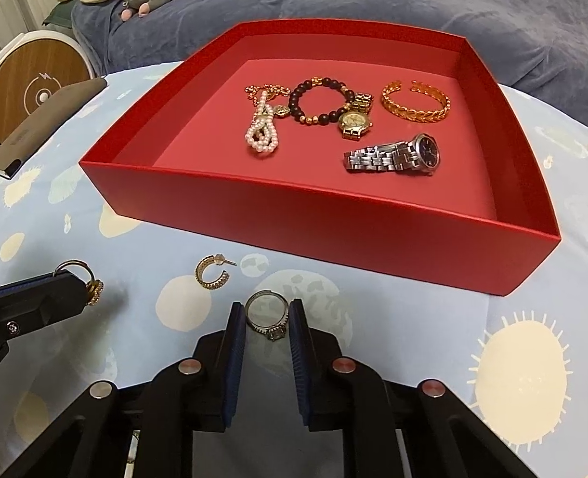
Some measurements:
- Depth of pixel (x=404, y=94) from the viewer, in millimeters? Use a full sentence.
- In this image, the depth of pixel (x=404, y=94) is roughly 223 mm.
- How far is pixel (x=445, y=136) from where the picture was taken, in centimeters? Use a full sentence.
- The distance from the camera to pixel (x=445, y=136) is 18.9 cm.
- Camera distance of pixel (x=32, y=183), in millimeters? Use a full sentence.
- From where the picture was taken, pixel (x=32, y=183) is about 222 mm away.
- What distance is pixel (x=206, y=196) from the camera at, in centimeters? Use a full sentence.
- The estimated depth of pixel (x=206, y=196) from the camera is 12.6 cm.
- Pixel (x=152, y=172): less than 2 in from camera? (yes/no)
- No.
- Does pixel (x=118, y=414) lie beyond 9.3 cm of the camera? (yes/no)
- No.
